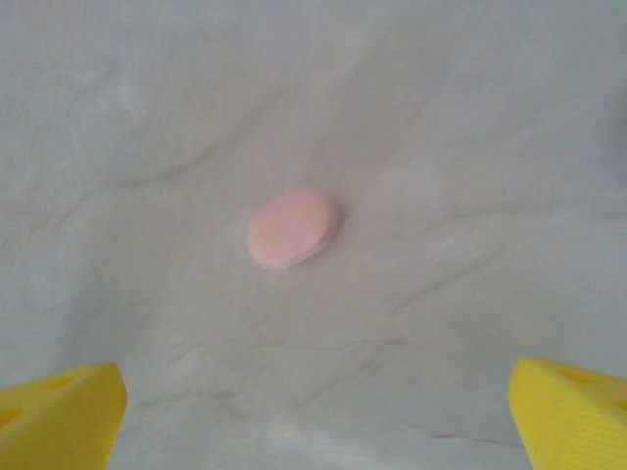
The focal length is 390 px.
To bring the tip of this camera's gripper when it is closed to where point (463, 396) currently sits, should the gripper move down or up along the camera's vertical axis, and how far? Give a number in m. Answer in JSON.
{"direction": "down", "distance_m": 0.051}

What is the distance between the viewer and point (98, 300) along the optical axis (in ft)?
1.143

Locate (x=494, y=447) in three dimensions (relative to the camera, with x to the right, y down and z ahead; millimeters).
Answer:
(96, 110, 197)

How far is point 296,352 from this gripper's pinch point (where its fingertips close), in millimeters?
166

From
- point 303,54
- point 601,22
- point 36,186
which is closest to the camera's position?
point 601,22

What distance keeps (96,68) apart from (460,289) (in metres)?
0.389

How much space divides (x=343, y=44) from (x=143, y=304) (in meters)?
0.254

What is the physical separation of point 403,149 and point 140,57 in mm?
264

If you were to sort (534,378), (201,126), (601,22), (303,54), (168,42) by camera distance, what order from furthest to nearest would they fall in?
(168,42)
(201,126)
(303,54)
(601,22)
(534,378)

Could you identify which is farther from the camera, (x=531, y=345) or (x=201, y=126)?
(x=201, y=126)

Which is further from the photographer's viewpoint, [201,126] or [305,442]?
[201,126]

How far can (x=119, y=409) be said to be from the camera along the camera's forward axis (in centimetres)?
9.2

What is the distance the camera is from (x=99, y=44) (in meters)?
0.377

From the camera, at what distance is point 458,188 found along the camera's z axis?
0.705 feet

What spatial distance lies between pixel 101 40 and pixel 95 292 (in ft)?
0.806

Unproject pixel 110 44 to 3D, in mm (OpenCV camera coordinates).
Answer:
(-193, -186, 369)

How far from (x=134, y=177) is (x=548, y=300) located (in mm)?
322

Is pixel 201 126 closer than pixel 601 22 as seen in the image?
No

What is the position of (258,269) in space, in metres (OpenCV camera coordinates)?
(-0.036, 0.024, 0.272)

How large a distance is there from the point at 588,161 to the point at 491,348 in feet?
0.347

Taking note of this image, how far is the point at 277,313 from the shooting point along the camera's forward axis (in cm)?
26.2

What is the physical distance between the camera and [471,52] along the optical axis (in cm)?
21.7

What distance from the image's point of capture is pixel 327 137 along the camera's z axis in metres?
0.255

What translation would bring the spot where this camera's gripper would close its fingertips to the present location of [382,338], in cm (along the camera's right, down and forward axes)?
(4.2, 2.5, 13.5)

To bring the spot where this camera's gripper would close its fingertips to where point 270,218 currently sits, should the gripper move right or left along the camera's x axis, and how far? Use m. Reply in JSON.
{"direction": "left", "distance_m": 0.028}

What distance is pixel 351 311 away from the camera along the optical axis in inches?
9.39

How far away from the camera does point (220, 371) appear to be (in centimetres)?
28.0
